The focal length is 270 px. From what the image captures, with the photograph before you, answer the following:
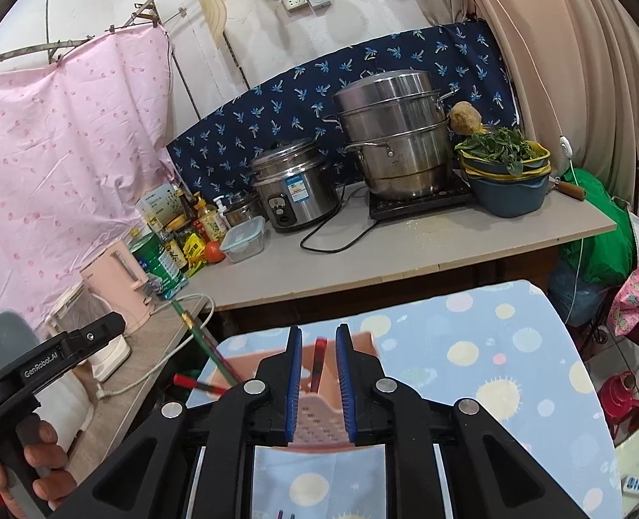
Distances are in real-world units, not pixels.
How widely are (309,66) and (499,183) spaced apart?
75.2 cm

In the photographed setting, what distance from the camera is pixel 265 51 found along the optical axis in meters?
0.86

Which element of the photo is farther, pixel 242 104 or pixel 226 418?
pixel 242 104

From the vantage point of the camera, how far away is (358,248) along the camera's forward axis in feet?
2.08

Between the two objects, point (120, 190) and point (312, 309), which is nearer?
point (312, 309)

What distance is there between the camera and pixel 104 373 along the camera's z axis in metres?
0.46

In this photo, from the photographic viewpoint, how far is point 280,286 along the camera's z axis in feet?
2.02

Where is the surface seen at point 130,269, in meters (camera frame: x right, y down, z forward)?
(-0.542, 0.023, 0.637)

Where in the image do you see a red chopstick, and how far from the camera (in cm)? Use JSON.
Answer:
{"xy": [318, 363], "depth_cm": 18.5}

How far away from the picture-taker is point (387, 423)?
0.06m

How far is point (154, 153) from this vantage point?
954 millimetres

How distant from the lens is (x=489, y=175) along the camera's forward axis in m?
0.47

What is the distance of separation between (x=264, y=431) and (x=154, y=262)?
0.85m

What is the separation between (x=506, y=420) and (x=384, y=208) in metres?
0.56

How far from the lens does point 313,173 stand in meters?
0.78

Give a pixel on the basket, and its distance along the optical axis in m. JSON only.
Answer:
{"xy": [320, 429], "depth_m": 0.250}

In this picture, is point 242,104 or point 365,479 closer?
point 365,479

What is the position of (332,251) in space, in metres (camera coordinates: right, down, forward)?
(0.032, -0.020, 0.655)

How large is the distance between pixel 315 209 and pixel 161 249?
51.4 centimetres
